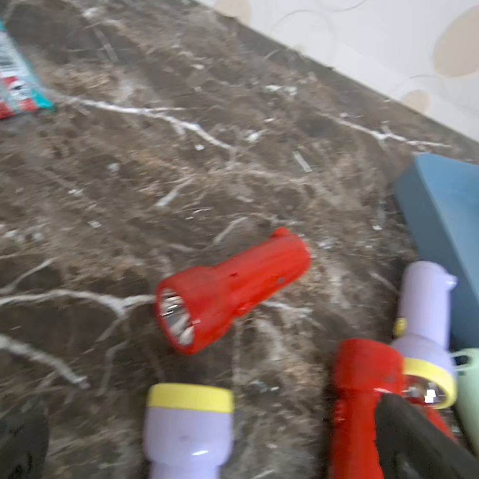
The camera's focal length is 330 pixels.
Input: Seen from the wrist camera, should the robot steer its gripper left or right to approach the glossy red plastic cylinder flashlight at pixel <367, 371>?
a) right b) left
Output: a
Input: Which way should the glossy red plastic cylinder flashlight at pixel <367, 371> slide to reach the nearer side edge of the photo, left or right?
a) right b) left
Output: a
